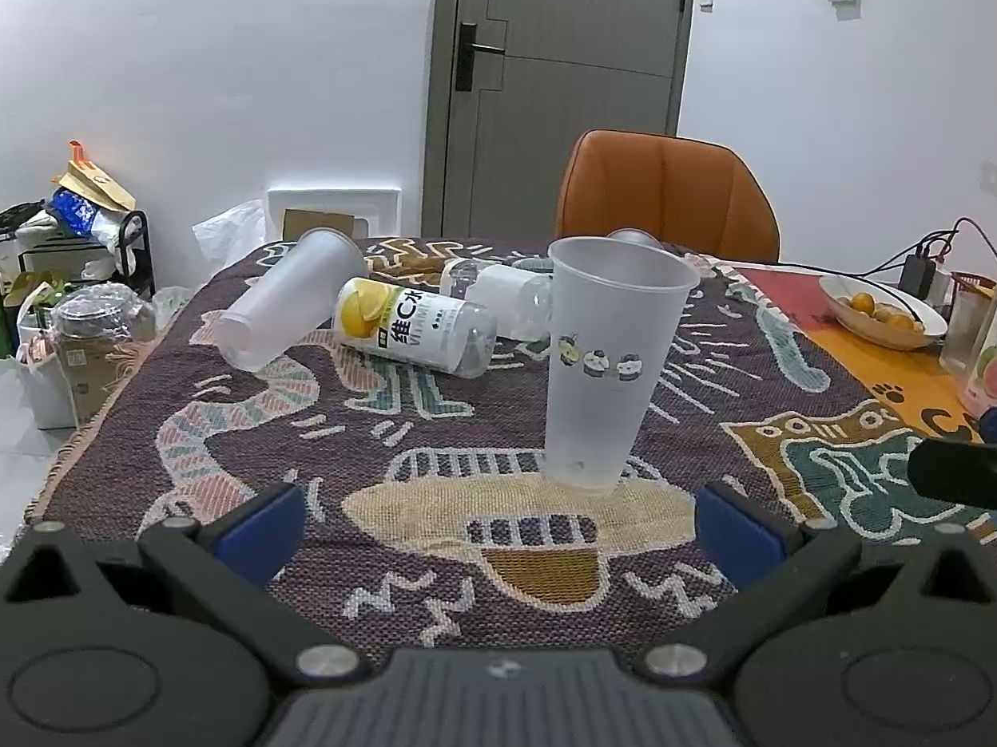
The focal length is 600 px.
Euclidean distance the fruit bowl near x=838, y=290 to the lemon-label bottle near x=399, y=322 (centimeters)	61.9
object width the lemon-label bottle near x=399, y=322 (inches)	2.3
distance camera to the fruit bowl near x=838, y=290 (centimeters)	73.5
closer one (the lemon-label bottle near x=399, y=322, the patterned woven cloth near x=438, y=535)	patterned woven cloth
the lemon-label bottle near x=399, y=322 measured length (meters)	0.131
